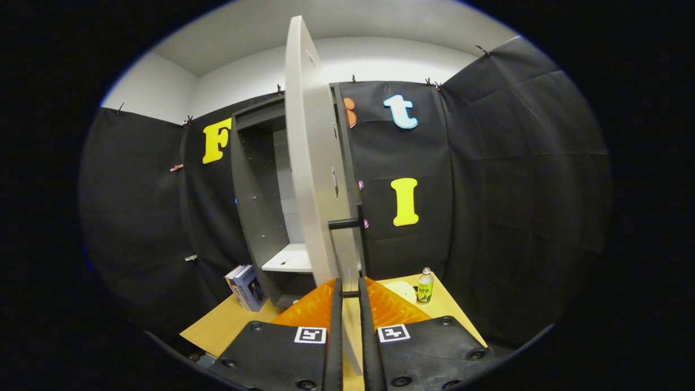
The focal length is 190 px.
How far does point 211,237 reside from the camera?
0.96 meters

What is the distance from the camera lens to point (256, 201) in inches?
23.76

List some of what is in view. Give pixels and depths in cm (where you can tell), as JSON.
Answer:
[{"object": "pale door", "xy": [315, 176]}, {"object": "small drink bottle", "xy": [425, 285], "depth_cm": 53.5}, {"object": "grey shoe cabinet", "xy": [257, 204], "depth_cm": 60.8}, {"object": "black bar handle", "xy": [359, 238]}, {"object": "white shelf", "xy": [290, 259], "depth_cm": 59.5}, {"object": "wooden table", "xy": [217, 328]}]

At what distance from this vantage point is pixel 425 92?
0.93 m

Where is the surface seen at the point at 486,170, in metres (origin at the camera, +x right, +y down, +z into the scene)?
(0.702, -0.152, 0.740)

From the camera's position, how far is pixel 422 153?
37.11 inches

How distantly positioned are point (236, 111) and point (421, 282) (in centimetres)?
149.4

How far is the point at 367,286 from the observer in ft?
0.40

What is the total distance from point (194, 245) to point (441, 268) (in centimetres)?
168.2

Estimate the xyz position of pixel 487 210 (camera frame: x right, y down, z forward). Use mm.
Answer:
(718, 82, 753)

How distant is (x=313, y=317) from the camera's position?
8.1 cm

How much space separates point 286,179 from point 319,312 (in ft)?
2.38

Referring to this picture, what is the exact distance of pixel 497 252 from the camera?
2.174 ft

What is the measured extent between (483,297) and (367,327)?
114.3 cm

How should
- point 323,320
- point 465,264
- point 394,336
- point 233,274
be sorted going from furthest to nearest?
point 465,264
point 233,274
point 323,320
point 394,336

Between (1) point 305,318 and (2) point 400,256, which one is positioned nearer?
(1) point 305,318

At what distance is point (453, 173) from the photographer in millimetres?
951
